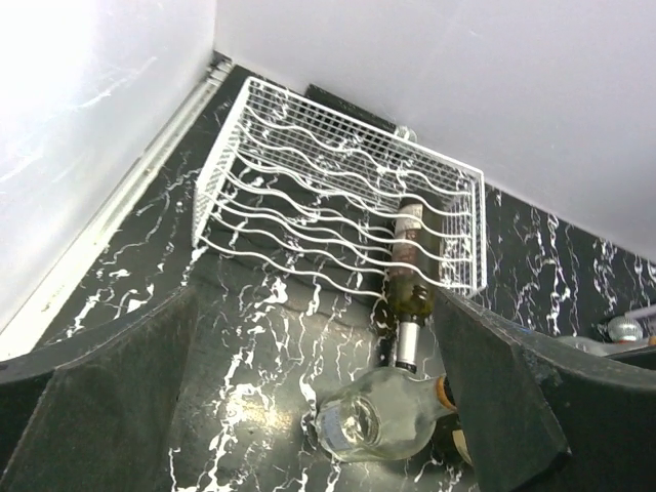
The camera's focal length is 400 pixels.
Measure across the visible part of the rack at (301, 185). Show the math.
True span ≈ 37.9 cm
Edges: (208, 157), (485, 241)
Span in the image = √((485 − 208)² + (241 − 157)²) = 289 px
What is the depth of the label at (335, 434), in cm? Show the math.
True span ≈ 4.7 cm
Edges: (327, 408), (340, 450)
Span in the image = √((340 − 327)² + (450 − 408)²) = 44 px
Depth = focal length × true span ÷ span in the image = 400 × 4.7 ÷ 44 = 42.7 cm
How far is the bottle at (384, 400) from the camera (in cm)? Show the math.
True span ≈ 8.9 cm
Edges: (383, 367), (387, 459)
Span in the image = √((387 − 383)² + (459 − 367)²) = 92 px
Depth = focal length × true span ÷ span in the image = 400 × 8.9 ÷ 92 = 38.7 cm
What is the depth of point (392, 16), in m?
0.65
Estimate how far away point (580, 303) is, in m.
0.75
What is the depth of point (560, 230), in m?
0.84
